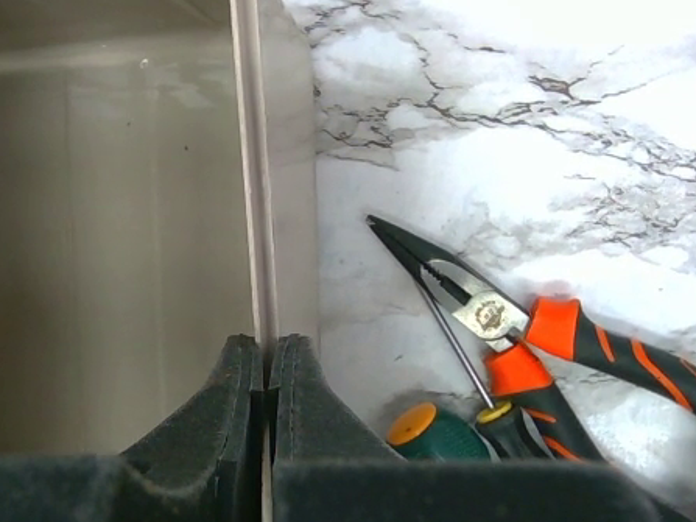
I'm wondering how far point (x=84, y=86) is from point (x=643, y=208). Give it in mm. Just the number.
226

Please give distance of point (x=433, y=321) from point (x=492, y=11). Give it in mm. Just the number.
115

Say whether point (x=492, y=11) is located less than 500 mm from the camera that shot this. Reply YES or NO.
YES.

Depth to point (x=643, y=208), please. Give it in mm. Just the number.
220

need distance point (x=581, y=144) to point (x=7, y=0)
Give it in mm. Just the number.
207

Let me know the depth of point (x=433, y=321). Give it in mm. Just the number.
241

